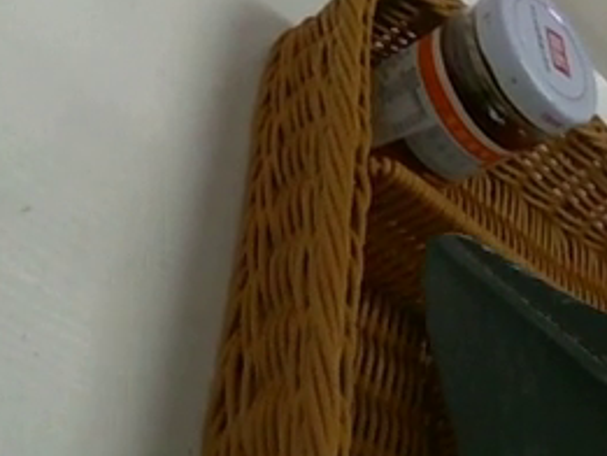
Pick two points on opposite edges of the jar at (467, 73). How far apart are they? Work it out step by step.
Real span ~ 5.5 cm
Edge pixels: (444, 26), (508, 155)
Span in the image = sqrt((508 - 444)**2 + (155 - 26)**2) = 144 px
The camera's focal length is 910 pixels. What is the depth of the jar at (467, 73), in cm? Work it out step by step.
Depth = focal length * real span / span in the image = 910 * 5.5 / 144 = 34.8 cm
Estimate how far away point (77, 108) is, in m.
0.319
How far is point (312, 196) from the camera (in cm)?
30.4
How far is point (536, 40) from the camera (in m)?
0.336
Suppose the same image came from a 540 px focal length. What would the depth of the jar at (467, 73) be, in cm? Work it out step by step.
Depth = focal length * real span / span in the image = 540 * 5.5 / 144 = 20.6 cm
